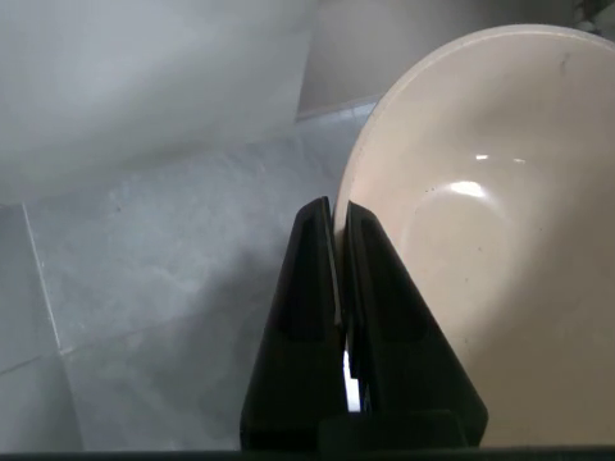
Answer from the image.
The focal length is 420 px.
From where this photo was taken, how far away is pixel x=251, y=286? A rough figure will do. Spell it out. Sixty-eight centimetres.
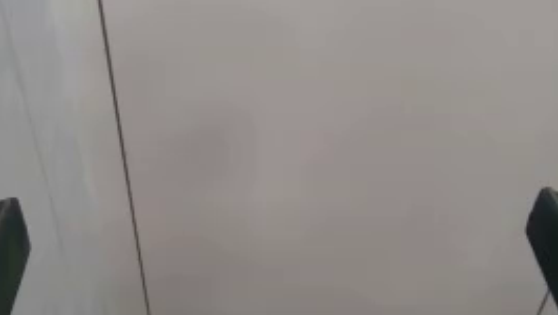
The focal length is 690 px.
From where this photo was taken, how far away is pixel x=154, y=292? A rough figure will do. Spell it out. Sixty-five centimetres.
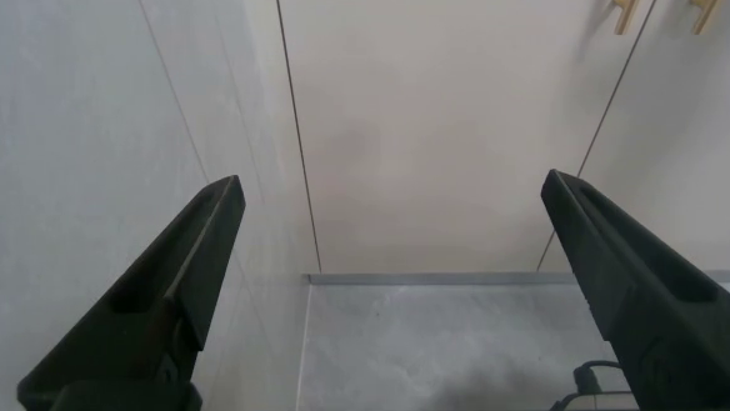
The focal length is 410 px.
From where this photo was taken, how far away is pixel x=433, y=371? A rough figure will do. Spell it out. Seventy-three centimetres.
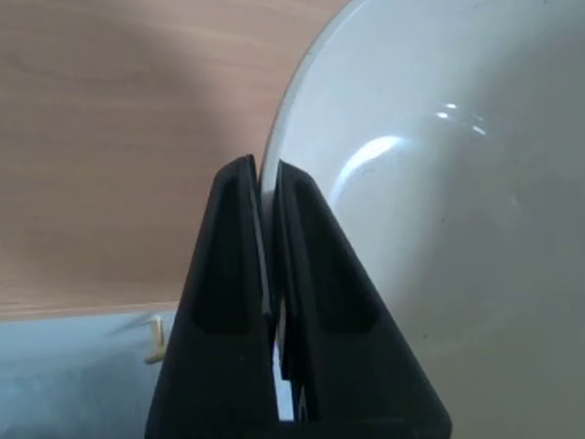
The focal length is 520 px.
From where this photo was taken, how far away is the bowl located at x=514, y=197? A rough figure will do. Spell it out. Seventeen centimetres.
